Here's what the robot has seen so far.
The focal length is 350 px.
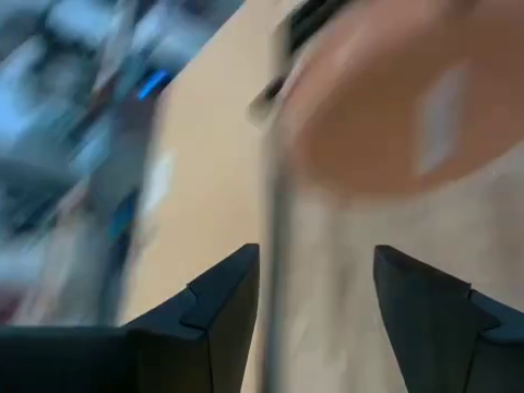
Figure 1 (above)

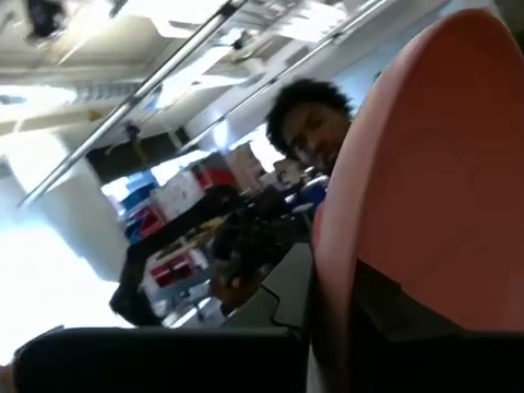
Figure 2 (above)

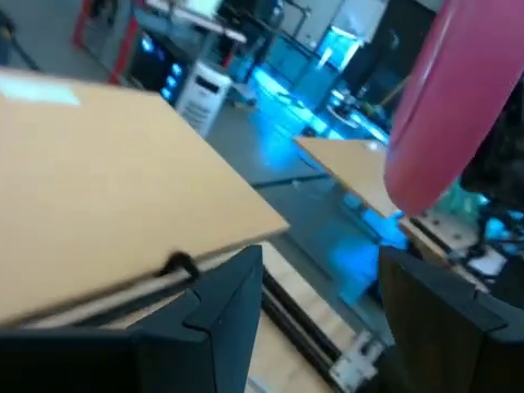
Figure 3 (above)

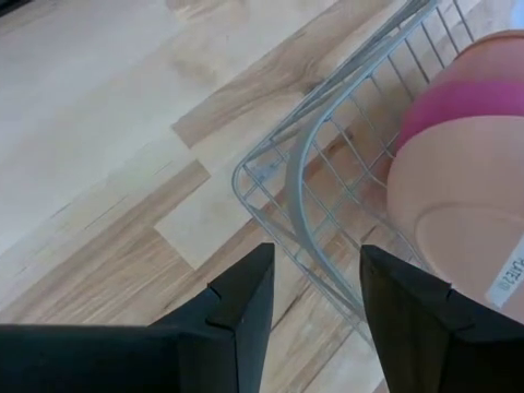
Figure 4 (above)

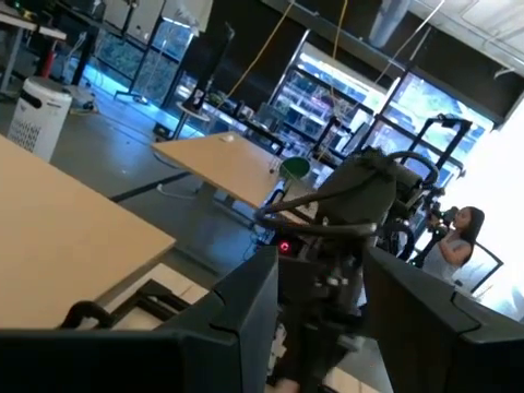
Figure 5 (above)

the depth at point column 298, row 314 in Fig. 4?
29.4 cm
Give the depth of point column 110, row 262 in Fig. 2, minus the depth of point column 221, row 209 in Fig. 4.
286.1 cm
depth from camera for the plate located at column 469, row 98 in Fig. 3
14.1 cm
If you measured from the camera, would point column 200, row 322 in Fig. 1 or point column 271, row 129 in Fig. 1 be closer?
point column 200, row 322 in Fig. 1
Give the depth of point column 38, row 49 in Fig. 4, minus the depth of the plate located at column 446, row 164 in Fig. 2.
5.1 cm
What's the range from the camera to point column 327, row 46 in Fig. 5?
420.5 cm
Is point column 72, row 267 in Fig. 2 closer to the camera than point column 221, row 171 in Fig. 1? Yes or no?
no
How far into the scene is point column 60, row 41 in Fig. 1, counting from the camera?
332.4 cm
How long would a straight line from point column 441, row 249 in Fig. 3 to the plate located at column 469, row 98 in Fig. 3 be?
195.8 cm
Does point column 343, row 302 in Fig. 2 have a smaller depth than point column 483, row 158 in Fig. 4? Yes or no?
yes
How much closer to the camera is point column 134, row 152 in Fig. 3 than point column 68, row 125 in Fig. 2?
170.1 cm
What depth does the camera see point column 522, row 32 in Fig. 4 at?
22.2 cm
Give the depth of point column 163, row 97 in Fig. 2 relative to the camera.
317.4 cm
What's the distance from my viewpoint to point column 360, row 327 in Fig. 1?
42.5 cm
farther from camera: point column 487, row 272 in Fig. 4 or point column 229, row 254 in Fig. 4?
point column 229, row 254 in Fig. 4
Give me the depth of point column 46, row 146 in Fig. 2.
280.7 cm
